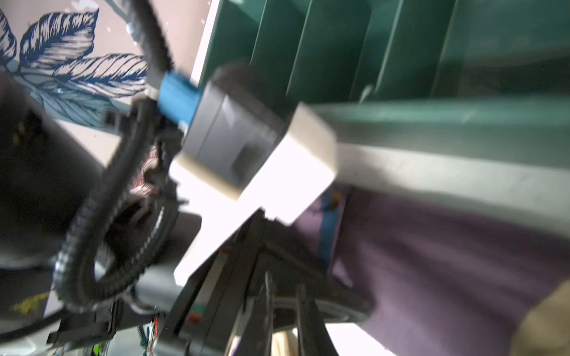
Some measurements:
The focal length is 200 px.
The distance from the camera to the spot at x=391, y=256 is 12.4 cm.
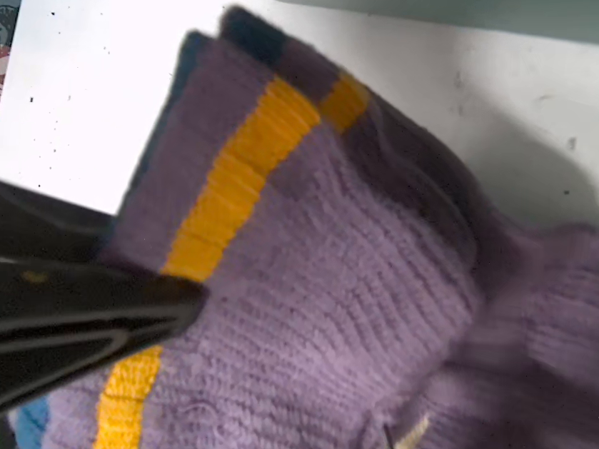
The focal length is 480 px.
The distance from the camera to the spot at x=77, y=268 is 8.3 cm.
